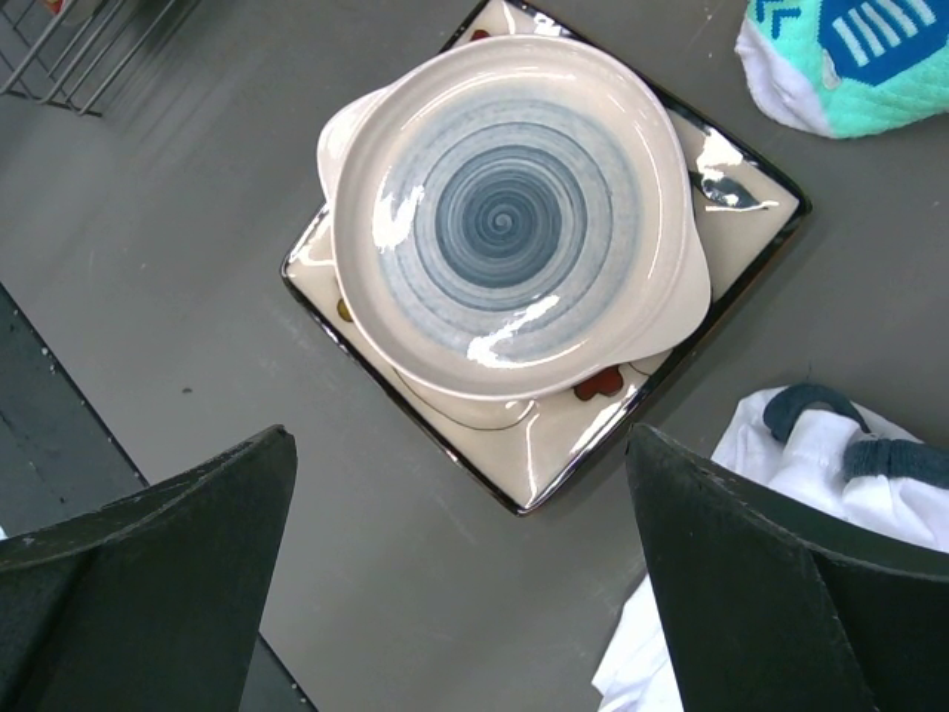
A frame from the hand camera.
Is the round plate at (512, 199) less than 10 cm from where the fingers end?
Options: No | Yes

No

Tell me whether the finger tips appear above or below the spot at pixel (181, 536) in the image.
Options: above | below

above

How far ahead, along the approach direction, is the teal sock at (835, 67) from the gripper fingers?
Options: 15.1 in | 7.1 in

7.1 in

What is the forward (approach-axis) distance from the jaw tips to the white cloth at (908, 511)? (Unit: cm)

1.2 cm

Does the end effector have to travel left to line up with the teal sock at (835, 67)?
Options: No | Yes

No

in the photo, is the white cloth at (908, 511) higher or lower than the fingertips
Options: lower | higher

lower

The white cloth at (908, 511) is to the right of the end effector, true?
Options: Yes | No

Yes

